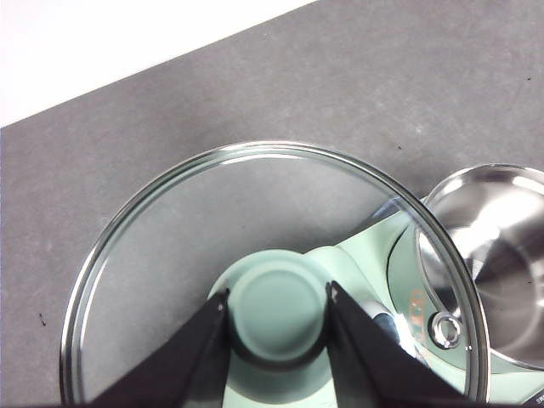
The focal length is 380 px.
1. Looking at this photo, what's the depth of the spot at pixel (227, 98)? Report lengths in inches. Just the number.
21.1
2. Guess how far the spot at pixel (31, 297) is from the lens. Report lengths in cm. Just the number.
42.0
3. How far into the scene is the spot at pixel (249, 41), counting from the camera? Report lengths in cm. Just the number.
58.4
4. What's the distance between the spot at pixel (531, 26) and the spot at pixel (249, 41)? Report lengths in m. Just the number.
0.428
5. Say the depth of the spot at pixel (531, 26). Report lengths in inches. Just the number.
23.0
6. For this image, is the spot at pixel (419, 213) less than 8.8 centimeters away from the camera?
no
